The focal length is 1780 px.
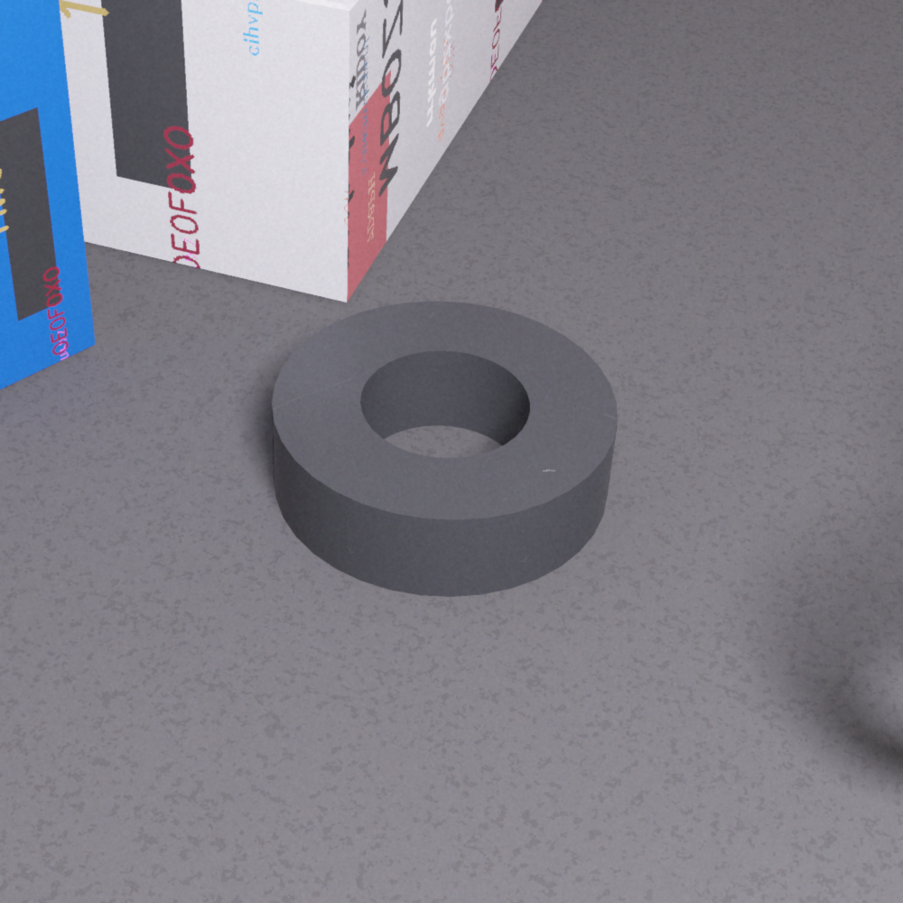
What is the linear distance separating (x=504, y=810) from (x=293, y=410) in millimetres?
88

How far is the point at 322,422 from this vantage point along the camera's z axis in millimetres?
329

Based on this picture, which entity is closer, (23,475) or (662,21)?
(23,475)

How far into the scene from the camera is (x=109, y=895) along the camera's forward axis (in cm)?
27.1

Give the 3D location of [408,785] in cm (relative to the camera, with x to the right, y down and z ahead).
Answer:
(-0.7, 5.4, 28.9)

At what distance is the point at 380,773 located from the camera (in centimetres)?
29.1

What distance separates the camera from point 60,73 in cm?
33.1

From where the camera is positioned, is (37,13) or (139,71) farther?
(139,71)

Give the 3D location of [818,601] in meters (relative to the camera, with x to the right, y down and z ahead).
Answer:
(0.067, 0.028, 0.326)

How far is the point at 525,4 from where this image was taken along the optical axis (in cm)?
48.5

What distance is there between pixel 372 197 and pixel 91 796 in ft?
0.515

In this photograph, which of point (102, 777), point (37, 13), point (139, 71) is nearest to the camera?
point (102, 777)

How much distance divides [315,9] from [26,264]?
0.247 ft

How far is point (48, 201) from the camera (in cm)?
34.4

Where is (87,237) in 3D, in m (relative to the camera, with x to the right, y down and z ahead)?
(-0.082, -0.048, 0.401)

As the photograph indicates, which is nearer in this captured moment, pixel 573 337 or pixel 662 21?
pixel 573 337

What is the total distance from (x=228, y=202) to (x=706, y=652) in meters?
0.145

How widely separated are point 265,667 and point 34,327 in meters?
0.096

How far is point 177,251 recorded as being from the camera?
39.5cm

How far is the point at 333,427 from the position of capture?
32.8 cm

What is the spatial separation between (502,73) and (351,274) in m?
0.110

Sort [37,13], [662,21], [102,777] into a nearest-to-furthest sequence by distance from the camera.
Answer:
[102,777] < [37,13] < [662,21]

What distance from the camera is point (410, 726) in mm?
299
